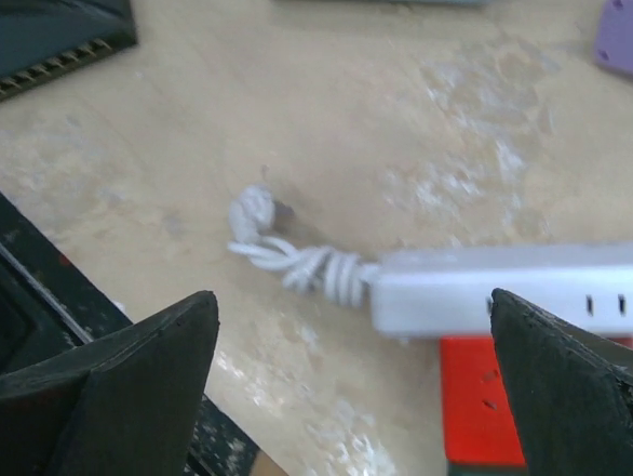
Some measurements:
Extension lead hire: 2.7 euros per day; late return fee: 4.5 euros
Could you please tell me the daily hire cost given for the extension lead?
The extension lead costs 2.7 euros per day to hire.

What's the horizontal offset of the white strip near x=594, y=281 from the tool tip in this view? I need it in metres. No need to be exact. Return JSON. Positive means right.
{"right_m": 0.10}

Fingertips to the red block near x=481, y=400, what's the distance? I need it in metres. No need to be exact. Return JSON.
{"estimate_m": 0.10}

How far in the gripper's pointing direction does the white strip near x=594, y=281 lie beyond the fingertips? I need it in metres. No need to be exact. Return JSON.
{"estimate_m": 0.04}

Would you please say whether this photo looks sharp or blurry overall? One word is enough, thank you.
Blurry

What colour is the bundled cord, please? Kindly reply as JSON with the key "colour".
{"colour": "white"}

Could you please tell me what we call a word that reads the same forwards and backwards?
A palindrome

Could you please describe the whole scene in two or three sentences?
Two dark gripper fingers reach in from the bottom of the view over a mottled surface. A long, pale object with a bundled cord at one end lies ahead of them, partly over another object. Parts of several other items can be seen around the edges.

